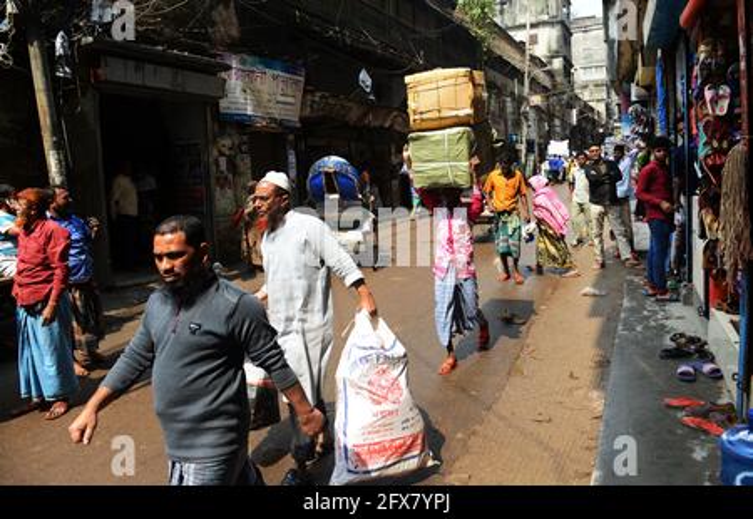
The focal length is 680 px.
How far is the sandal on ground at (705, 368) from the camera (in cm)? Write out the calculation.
Edge pixels: (693, 362), (722, 375)
Physical size ≈ 24.2 cm
Size in pixels = √((722 - 693)² + (375 - 362)²) = 32 px
Distance from the camera = focal length · physical size / size in pixels = 680 · 24.2 / 32 = 514.2 cm
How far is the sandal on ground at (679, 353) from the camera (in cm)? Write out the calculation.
Edge pixels: (659, 353), (694, 353)
Physical size ≈ 28.3 cm
Size in pixels = 694 - 659 = 35 px
Distance from the camera = focal length · physical size / size in pixels = 680 · 28.3 / 35 = 549.8 cm
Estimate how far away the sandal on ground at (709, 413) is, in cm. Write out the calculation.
Edge pixels: (684, 411), (735, 413)
Physical size ≈ 33.1 cm
Size in pixels = √((735 - 684)² + (413 - 411)²) = 51 px
Distance from the camera = focal length · physical size / size in pixels = 680 · 33.1 / 51 = 441.3 cm
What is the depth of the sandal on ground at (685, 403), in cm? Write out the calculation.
Edge pixels: (664, 402), (705, 402)
Physical size ≈ 27.9 cm
Size in pixels = 705 - 664 = 41 px
Distance from the camera = focal length · physical size / size in pixels = 680 · 27.9 / 41 = 462.7 cm
